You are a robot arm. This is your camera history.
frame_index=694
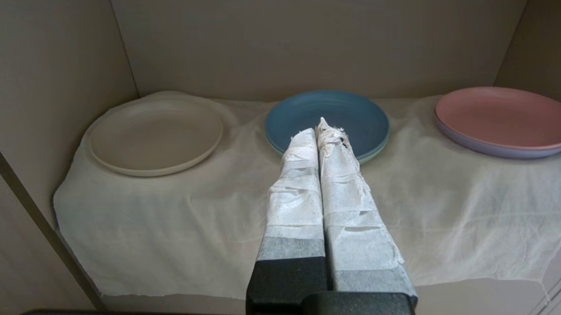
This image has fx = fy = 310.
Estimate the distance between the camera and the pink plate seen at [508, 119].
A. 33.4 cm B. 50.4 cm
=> B. 50.4 cm
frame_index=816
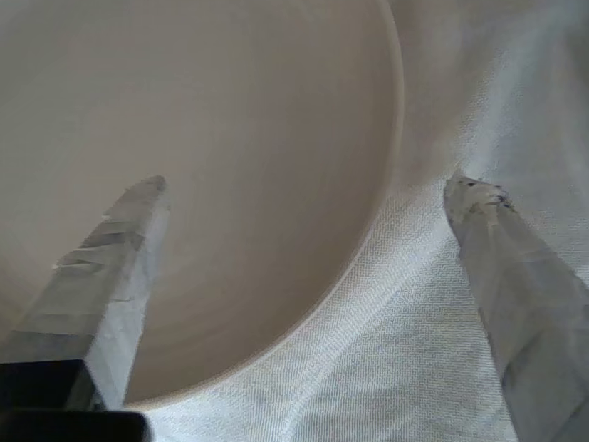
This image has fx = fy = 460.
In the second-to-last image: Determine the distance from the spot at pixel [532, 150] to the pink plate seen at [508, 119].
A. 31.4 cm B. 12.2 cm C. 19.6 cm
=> B. 12.2 cm
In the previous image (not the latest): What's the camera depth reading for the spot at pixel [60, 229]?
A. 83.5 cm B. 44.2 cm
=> B. 44.2 cm
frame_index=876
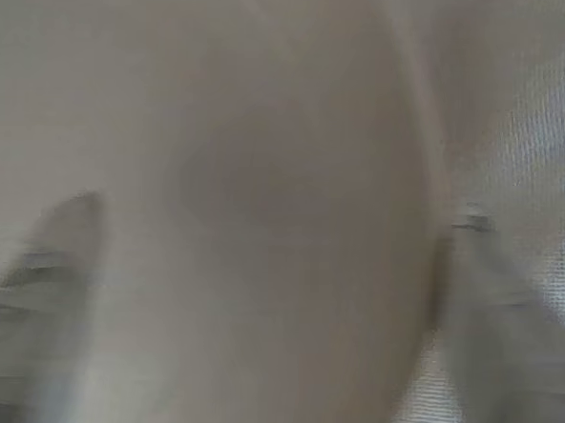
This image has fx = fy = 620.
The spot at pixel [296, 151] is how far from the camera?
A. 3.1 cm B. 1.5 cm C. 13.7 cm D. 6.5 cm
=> C. 13.7 cm
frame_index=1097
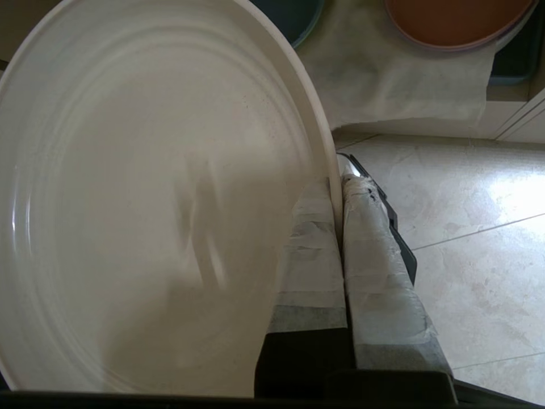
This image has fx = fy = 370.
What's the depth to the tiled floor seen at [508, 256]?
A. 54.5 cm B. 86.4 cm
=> B. 86.4 cm
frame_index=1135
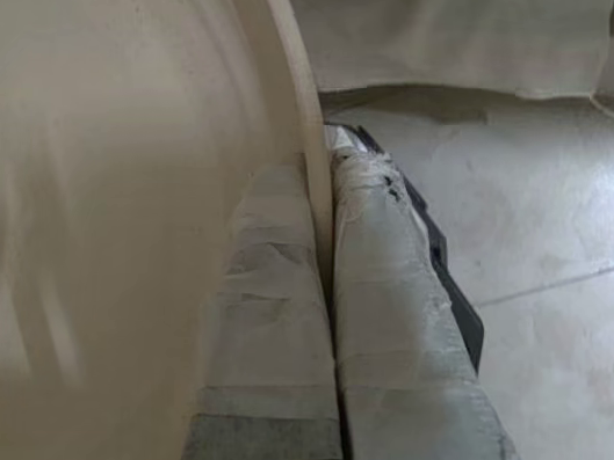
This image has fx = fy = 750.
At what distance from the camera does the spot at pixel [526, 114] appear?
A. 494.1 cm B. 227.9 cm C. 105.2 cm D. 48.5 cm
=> C. 105.2 cm
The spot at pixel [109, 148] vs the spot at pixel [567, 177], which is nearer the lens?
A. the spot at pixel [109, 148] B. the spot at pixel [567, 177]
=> A. the spot at pixel [109, 148]
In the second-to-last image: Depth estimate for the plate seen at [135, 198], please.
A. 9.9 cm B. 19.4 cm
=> B. 19.4 cm
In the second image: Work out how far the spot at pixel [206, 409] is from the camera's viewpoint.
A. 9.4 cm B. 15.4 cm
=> B. 15.4 cm
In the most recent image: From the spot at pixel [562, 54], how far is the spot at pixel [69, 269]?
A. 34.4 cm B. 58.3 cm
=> B. 58.3 cm
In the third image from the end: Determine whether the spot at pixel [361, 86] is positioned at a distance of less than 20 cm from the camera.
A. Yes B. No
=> A. Yes
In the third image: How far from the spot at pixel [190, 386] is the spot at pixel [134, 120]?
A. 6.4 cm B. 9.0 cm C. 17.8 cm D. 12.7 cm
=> A. 6.4 cm
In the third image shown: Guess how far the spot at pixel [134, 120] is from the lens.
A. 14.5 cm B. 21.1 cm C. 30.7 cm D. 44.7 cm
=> A. 14.5 cm
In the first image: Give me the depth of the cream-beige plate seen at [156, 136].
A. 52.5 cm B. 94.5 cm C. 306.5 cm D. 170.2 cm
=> A. 52.5 cm
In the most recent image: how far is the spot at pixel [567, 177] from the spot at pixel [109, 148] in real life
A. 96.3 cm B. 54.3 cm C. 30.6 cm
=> A. 96.3 cm
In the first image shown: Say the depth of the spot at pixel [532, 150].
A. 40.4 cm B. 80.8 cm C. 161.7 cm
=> A. 40.4 cm
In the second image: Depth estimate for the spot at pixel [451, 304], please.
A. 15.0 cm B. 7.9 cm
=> A. 15.0 cm
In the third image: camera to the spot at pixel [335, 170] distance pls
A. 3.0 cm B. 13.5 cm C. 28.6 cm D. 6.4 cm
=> B. 13.5 cm
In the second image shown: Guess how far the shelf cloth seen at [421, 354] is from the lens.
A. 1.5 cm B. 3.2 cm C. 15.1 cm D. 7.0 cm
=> C. 15.1 cm
